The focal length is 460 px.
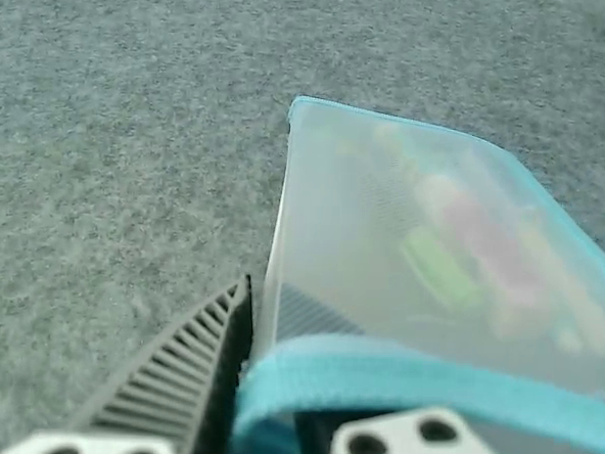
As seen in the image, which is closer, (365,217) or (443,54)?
(365,217)

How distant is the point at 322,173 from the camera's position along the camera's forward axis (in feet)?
0.693

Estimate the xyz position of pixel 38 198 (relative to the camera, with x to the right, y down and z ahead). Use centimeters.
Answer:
(-12.2, -1.3, 21.5)

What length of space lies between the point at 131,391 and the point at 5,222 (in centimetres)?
16.0

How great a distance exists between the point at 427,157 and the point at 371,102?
0.214 ft

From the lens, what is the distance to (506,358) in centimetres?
17.0

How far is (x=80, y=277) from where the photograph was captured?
19.4 cm

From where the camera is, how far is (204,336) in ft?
0.343

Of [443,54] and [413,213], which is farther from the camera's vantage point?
[443,54]

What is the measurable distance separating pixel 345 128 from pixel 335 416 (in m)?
0.172

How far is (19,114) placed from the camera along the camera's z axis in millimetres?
245

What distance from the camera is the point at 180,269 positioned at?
0.198m

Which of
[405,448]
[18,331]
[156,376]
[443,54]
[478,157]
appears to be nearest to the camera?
[405,448]

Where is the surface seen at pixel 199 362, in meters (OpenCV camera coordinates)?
(-0.021, 0.028, 0.097)

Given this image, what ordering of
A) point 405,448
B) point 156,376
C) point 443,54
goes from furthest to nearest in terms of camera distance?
1. point 443,54
2. point 156,376
3. point 405,448

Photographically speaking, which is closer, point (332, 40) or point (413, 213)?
point (413, 213)

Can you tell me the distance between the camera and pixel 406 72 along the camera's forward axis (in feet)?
0.945

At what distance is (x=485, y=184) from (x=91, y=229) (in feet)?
0.599

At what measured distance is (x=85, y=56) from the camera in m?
0.274

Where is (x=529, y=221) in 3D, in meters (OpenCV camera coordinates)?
(0.101, -0.003, 0.205)

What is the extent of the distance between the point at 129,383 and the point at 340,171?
0.145 meters

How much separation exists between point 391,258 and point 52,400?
13.9 cm

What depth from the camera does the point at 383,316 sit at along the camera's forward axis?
177 millimetres
